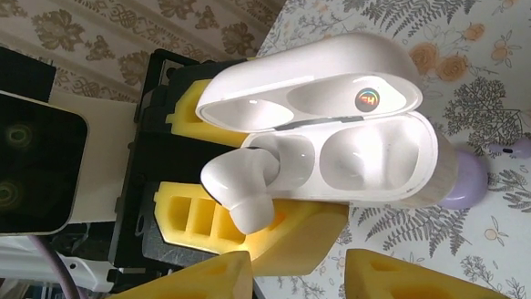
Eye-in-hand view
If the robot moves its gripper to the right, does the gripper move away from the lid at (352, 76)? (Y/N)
N
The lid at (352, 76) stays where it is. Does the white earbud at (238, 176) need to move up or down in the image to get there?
up
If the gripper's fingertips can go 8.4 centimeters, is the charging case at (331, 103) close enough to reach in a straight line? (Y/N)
Y
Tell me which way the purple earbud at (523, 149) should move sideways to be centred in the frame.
left
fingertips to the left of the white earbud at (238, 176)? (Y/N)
N
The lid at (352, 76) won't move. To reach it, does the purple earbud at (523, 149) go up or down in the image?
up
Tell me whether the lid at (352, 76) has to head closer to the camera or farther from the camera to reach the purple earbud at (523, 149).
farther
